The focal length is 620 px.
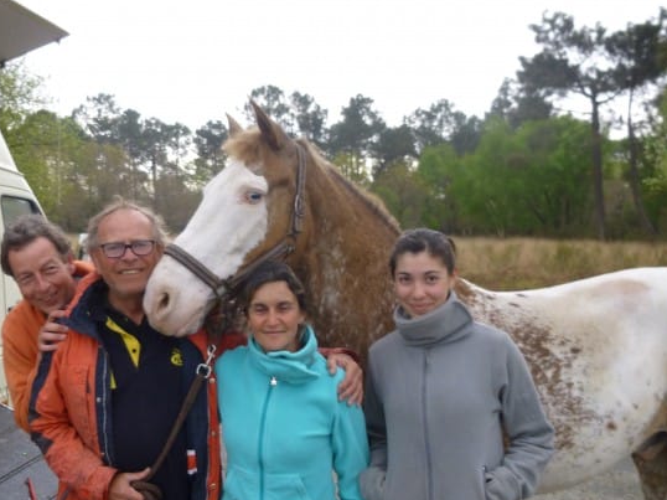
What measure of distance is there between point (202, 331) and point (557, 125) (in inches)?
1292

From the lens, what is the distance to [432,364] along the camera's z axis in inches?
68.2

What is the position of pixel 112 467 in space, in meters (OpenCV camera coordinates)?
(-0.62, 0.61, 1.68)

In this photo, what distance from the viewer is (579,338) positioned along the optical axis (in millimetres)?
2534

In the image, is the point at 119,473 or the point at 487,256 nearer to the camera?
the point at 119,473

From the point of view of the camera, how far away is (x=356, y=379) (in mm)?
1745

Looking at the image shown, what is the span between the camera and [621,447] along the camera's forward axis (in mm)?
2588

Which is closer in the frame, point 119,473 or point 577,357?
point 119,473

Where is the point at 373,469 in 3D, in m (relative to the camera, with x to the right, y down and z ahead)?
(0.11, 0.61, 1.72)

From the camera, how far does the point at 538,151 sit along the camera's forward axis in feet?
105

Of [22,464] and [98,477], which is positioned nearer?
[98,477]

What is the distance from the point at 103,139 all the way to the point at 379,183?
11351 millimetres

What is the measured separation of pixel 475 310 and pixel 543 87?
27721 millimetres

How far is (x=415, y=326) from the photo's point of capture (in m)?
1.72

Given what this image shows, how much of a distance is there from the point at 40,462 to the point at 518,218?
28299mm

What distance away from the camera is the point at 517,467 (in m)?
1.71

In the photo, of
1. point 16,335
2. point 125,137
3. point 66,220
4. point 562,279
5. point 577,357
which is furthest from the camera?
point 125,137

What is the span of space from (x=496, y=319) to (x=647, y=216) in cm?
2568

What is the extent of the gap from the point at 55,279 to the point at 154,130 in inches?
895

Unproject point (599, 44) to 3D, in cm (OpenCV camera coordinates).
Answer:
(1084, -844, 2614)

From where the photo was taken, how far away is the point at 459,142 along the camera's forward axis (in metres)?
41.2

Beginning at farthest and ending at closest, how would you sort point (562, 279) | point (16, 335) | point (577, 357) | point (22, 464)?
point (562, 279) → point (22, 464) → point (577, 357) → point (16, 335)

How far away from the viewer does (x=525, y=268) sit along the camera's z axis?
13239mm
